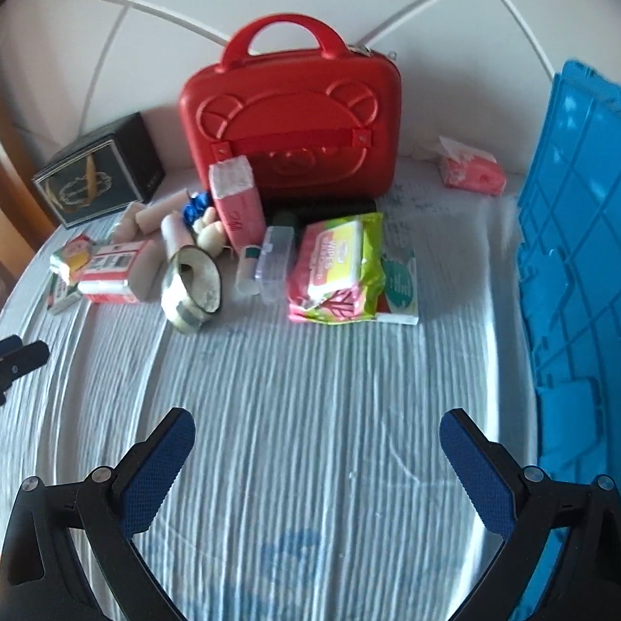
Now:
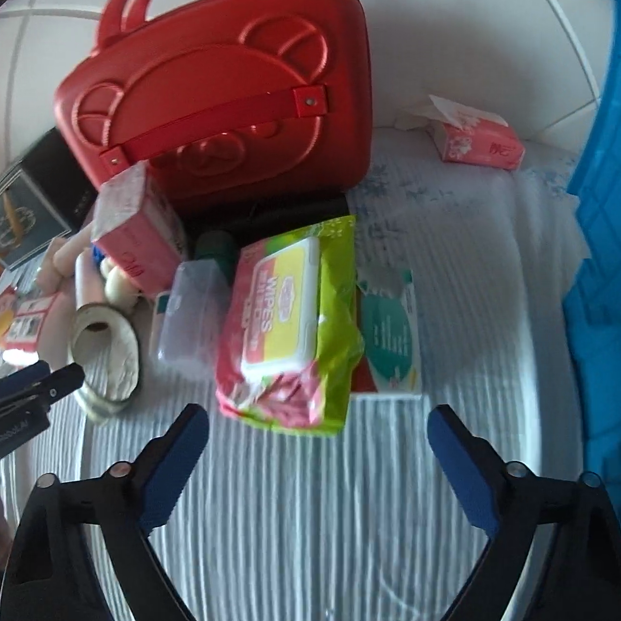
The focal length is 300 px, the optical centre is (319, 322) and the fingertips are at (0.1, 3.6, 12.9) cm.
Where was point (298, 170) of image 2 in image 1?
[347, 180]
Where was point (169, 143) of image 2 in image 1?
[265, 148]
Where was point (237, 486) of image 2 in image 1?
[292, 371]
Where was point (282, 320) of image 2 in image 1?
[340, 262]
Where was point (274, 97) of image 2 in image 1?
[340, 132]
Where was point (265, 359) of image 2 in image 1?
[327, 282]
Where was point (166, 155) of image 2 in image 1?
[261, 155]
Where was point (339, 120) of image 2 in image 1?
[377, 153]
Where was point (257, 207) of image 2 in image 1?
[316, 201]
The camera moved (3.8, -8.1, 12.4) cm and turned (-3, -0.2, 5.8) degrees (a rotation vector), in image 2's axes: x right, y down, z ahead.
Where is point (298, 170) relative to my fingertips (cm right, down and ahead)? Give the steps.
Same point in image 1: (347, 180)
Lens distortion: too large to triangulate
Depth ≈ 24.9 cm
Right of the camera ≈ -1.9 cm
Down from the camera ≈ -13.9 cm
Offset = (right, down, depth) - fingertips = (-1.9, -13.9, 24.9) - (0.1, 3.6, 12.9) = (-2.0, -17.5, 12.0) cm
If I closed now, would that point be between the fingertips? no
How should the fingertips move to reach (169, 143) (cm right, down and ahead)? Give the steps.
Same point in image 1: (265, 148)
Lens distortion: too large to triangulate
Depth ≈ 20.2 cm
Right of the camera ≈ -13.0 cm
Down from the camera ≈ -15.5 cm
Offset = (right, down, depth) - fingertips = (-13.0, -15.5, 20.2) - (0.1, 3.6, 12.9) = (-13.1, -19.1, 7.3) cm
If I closed now, would that point be between the fingertips? no
